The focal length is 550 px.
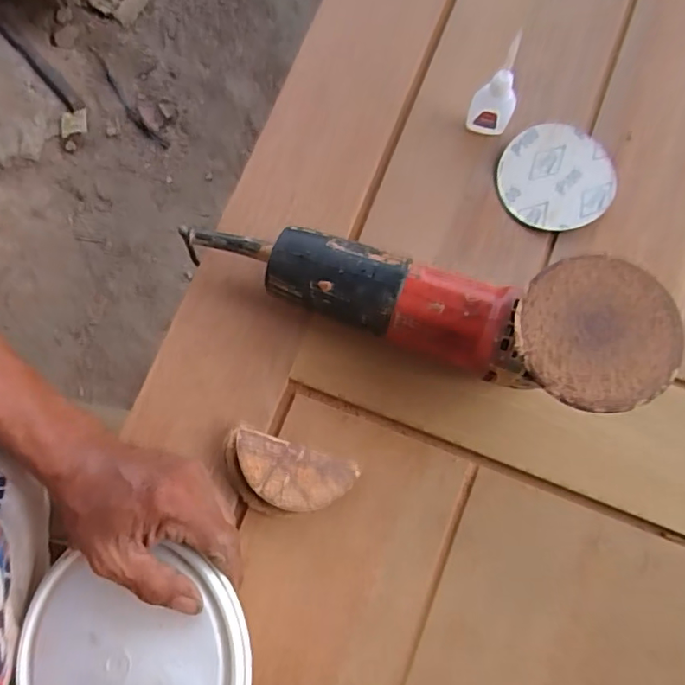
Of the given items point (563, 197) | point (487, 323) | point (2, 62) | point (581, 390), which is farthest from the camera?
point (2, 62)

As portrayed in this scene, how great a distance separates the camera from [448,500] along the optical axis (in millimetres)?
427

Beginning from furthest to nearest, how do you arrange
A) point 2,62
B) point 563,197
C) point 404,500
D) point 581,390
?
point 2,62 > point 563,197 > point 404,500 > point 581,390

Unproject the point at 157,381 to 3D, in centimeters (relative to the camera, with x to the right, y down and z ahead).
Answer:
(-14.9, 3.2, 44.5)

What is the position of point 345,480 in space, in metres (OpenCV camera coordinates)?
(0.002, 0.104, 0.416)

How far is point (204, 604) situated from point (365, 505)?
136 millimetres

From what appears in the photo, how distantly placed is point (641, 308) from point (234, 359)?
291mm

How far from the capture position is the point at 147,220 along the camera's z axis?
137.5 centimetres

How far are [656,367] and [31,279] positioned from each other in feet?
4.36

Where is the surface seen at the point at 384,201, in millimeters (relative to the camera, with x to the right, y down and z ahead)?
(37, -124, 486)

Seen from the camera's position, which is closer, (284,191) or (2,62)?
(284,191)

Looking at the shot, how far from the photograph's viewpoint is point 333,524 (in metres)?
0.43

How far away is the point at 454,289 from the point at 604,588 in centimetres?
24.5

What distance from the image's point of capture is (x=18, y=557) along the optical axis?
0.40m

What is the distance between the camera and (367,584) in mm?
415

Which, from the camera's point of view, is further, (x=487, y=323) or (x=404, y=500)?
(x=404, y=500)

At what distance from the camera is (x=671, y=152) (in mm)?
476

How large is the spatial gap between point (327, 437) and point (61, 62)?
56.61 inches

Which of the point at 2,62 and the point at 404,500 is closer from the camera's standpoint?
the point at 404,500

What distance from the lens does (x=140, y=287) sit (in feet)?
4.39

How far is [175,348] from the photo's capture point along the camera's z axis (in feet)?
1.48

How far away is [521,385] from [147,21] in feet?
5.11

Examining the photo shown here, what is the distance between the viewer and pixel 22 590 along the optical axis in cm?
40.5
